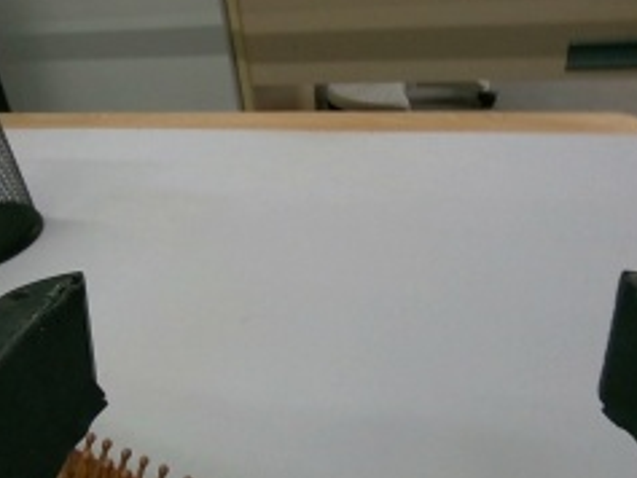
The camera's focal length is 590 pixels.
closer: the point at (581, 6) or the point at (49, 84): the point at (581, 6)
closer: the point at (477, 65) or the point at (331, 124): the point at (331, 124)
closer: the point at (463, 345) or the point at (589, 71): the point at (463, 345)
viewer distance to the point at (600, 1): 1.27 m
d(the point at (477, 65), the point at (581, 6)): 0.24 m
